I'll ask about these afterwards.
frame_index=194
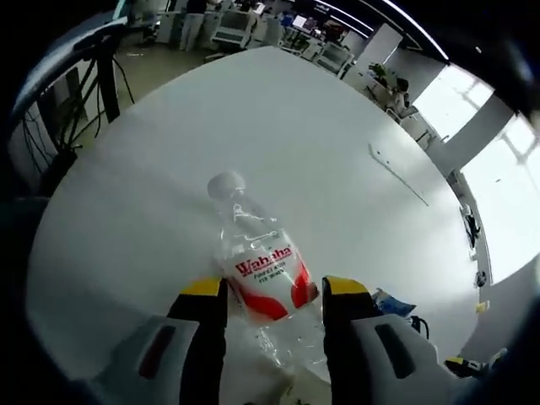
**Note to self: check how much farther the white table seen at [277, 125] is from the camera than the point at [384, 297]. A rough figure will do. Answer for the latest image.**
About 4 inches.

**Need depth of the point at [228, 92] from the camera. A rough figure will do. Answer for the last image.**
About 11 inches.

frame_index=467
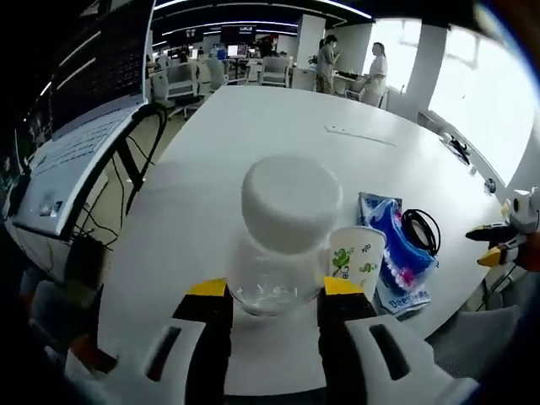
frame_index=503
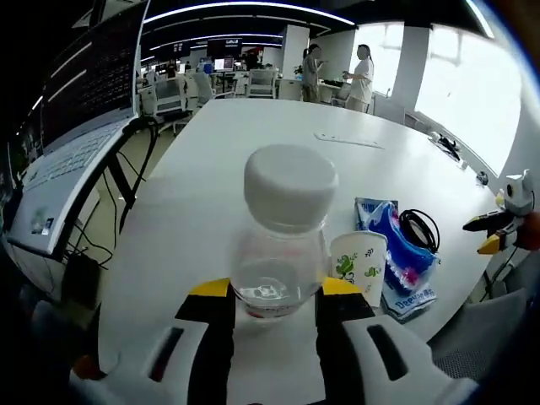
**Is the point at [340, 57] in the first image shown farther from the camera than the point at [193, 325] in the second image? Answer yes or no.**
Yes.

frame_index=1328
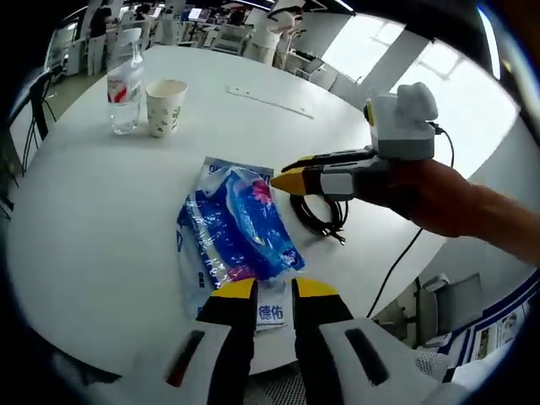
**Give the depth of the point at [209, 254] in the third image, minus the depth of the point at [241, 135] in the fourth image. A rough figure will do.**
-4 inches.

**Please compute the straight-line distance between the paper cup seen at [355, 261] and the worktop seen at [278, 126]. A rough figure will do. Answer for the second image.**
About 17 inches.

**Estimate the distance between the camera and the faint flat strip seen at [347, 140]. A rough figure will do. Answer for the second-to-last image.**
About 22 inches.

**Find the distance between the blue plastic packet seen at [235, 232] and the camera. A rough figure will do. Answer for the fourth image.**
About 7 inches.

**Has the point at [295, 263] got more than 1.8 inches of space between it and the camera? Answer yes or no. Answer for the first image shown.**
Yes.

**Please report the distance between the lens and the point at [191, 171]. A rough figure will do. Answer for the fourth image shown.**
About 9 inches.

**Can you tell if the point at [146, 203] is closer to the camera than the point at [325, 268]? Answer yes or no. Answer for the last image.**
Yes.

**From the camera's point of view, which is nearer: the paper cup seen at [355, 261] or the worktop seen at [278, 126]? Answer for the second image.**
The paper cup.

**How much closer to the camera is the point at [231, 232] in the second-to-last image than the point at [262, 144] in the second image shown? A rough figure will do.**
6 inches.

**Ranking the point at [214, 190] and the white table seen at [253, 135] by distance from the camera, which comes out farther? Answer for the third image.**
The white table seen at [253, 135].

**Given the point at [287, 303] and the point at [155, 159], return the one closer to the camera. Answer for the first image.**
The point at [287, 303].

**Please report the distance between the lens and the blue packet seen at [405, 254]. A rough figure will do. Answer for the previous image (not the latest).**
About 8 inches.

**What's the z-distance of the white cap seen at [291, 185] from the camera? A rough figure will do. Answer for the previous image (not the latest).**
About 2 inches.

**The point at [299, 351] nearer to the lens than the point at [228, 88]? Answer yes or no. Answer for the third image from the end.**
Yes.

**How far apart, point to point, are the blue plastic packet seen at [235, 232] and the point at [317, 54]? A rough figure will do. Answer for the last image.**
About 189 inches.

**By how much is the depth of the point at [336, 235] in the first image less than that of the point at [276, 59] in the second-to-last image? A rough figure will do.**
159 inches.

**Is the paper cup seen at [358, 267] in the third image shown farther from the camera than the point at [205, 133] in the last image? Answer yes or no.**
No.

